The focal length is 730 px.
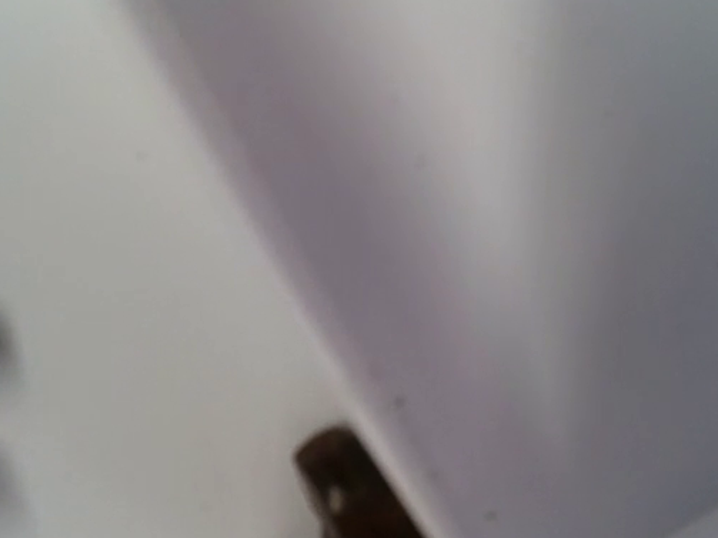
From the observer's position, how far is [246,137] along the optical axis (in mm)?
74

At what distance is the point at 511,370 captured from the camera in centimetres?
9.5

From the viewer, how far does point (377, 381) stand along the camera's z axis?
9.0 cm

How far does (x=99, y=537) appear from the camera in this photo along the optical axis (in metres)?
0.09

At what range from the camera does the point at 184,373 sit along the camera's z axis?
8.3 centimetres

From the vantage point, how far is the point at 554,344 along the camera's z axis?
0.312 feet

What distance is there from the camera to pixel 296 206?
78 mm

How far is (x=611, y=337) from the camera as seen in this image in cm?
9.7

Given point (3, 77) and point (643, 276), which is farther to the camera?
point (643, 276)

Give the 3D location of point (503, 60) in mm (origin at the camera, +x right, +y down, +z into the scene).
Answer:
(16, -23, 78)

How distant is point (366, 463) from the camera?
0.09 metres

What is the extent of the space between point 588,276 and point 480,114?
27 mm

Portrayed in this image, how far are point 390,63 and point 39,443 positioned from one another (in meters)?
0.06

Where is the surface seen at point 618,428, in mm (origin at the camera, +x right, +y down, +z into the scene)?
(39, 24, 105)

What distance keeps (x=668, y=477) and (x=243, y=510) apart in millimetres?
69

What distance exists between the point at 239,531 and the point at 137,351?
31mm

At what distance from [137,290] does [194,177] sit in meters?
0.01

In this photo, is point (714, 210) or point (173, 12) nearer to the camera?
point (173, 12)

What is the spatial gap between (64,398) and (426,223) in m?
0.05

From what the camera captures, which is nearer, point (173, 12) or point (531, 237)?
point (173, 12)

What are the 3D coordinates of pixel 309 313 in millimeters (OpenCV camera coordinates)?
(-6, 5, 83)
